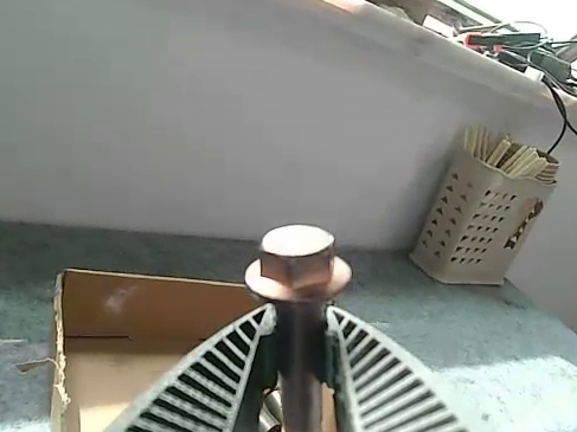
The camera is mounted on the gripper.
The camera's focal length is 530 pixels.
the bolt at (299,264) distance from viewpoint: 10.2 centimetres
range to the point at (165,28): 44.8 centimetres
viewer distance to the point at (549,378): 53.7 centimetres
